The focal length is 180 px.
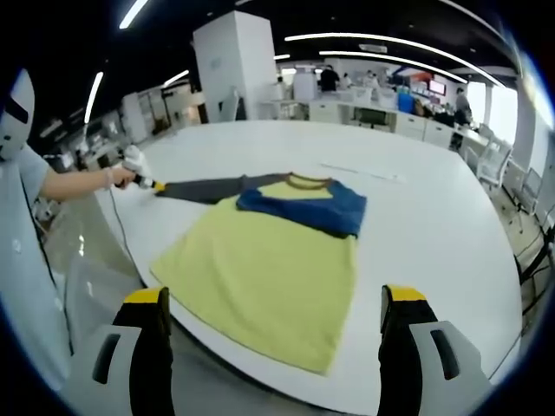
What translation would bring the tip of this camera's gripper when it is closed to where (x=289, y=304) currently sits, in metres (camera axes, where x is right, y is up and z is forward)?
(0.011, -0.087, 0.119)

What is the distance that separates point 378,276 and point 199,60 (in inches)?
148.91

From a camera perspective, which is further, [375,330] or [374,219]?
[374,219]

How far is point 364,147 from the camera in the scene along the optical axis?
0.69 meters

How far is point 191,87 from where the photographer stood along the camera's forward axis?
2787 millimetres

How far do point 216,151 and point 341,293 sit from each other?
80.7 centimetres

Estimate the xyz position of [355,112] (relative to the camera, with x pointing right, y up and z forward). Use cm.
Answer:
(155.5, 186.6, 295.2)

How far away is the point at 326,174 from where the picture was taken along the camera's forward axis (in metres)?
0.53

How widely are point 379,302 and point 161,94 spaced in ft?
23.71

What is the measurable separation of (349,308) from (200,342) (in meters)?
0.23

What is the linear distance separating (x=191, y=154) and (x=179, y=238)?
2.059 ft

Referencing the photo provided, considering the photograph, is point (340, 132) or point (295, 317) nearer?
point (295, 317)

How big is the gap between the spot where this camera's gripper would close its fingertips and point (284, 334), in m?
0.14

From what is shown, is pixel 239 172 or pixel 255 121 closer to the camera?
pixel 239 172

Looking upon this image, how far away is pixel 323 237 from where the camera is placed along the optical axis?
34.5 centimetres

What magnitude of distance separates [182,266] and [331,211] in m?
0.32

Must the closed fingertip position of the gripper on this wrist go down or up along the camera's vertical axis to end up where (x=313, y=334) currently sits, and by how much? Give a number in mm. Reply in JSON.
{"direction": "down", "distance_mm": 116}

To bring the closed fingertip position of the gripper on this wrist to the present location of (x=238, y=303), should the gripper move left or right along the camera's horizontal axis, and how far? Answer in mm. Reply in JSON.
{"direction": "left", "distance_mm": 66}

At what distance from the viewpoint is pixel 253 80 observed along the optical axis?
8.001 ft

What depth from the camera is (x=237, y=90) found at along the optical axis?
246.1 cm

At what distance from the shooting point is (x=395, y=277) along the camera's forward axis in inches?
9.71

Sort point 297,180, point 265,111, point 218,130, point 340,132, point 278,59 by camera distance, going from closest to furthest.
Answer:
point 297,180
point 340,132
point 218,130
point 265,111
point 278,59

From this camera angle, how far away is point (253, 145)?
0.82m

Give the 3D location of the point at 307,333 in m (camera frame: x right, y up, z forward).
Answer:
(0.045, -0.170, 0.207)

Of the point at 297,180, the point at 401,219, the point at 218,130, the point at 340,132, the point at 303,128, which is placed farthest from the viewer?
the point at 218,130

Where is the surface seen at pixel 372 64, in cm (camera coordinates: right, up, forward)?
(354.9, 523.2, 439.1)

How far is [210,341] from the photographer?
0.672 feet
